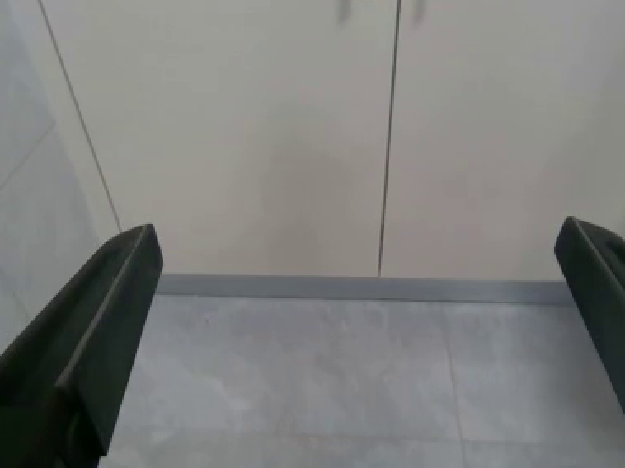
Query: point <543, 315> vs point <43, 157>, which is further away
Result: Point <543, 315>.
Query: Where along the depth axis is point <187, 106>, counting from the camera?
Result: Roughly 28.0 in.
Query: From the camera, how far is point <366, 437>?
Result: Roughly 32.3 in.
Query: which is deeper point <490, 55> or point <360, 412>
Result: Point <360, 412>.
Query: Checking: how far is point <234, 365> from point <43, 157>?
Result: Roughly 17.7 in.
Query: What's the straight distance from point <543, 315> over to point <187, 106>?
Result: Roughly 28.8 in.
